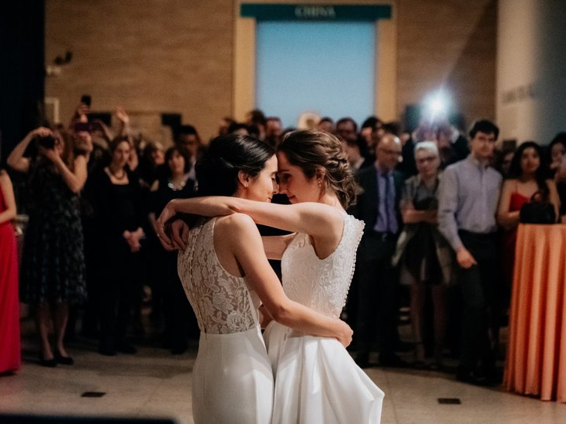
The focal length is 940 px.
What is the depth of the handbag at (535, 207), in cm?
548.0
